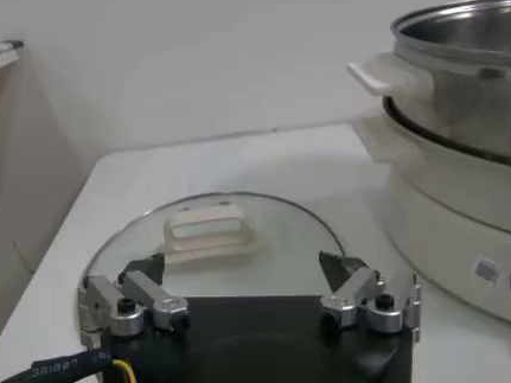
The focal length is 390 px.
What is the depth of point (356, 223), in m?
0.46
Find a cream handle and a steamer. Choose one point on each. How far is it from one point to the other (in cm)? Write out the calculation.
Cream handle: pixel (208, 237), depth ≈ 41.4 cm
Steamer: pixel (504, 89), depth ≈ 24.4 cm
Difference in the image plane ≈ 22.7 cm
Depth difference = 41.4 - 24.4 = 17.0 cm
Total distance = √(difference in the image plane² + depth difference²) = √(22.7² + 17.0²) = 28.4 cm
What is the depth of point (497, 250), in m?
0.29
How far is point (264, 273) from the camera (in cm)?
40.5
